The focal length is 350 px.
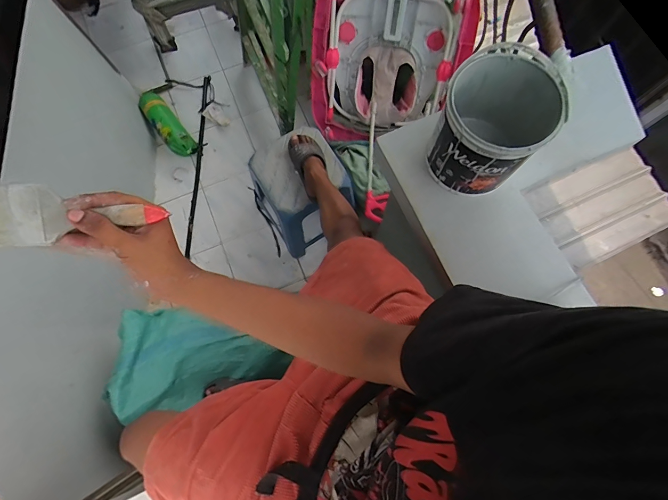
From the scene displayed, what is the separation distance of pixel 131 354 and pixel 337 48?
1258 mm

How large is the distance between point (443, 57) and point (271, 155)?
2.455 ft

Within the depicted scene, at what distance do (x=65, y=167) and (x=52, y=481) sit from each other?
3.507 ft

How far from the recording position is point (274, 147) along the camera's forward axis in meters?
1.239

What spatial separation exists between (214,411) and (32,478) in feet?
2.298

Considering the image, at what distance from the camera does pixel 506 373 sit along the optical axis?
25.1 centimetres

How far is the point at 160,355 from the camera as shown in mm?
1049

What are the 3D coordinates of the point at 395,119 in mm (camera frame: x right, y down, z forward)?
(246, -522, 1400)

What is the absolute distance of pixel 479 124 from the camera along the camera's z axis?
74.3 centimetres

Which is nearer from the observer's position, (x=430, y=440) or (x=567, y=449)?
(x=567, y=449)

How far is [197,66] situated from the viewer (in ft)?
6.073

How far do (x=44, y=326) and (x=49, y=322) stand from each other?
15 millimetres

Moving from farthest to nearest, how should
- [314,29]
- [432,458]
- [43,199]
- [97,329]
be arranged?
[314,29]
[97,329]
[43,199]
[432,458]

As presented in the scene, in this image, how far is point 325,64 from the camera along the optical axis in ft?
4.425

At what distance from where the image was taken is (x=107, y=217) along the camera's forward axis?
356 mm

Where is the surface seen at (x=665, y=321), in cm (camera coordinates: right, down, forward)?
(18.6, 4.0, 19.7)

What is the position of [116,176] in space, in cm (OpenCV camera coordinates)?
(-93.0, -31.5, 149.8)

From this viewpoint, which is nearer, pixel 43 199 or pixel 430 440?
pixel 430 440

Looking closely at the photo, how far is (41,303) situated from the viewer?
0.972m

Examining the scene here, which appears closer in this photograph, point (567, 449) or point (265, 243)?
point (567, 449)

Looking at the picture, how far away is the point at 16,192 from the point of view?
0.331 m

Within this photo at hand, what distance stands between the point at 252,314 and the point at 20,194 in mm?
248

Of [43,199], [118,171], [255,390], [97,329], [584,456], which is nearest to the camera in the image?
[584,456]
